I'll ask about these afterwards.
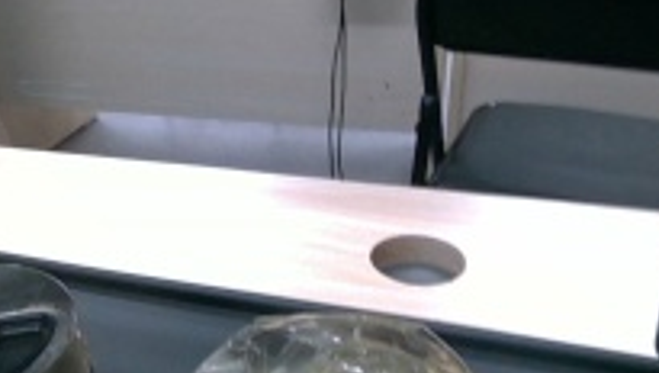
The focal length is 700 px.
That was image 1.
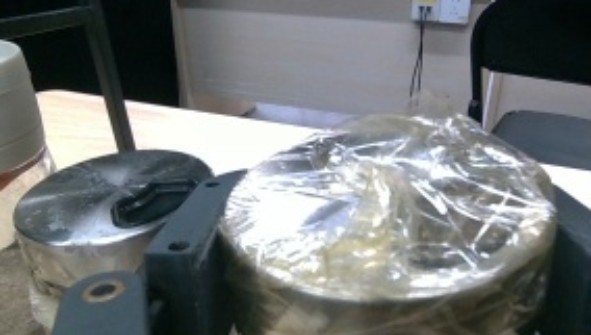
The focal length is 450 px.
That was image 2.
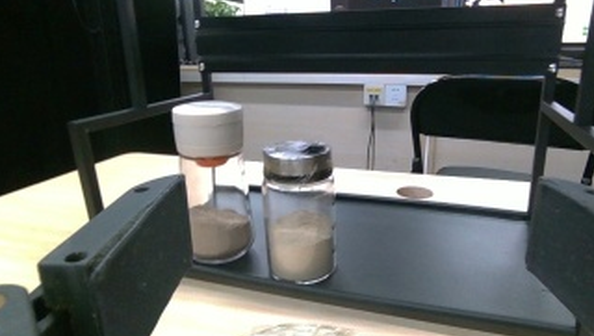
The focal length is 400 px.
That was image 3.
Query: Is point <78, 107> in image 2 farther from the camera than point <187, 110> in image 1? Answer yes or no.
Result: no
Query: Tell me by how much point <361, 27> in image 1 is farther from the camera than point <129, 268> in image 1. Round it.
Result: 1.1 m
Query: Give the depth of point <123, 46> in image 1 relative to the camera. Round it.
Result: 1.7 m
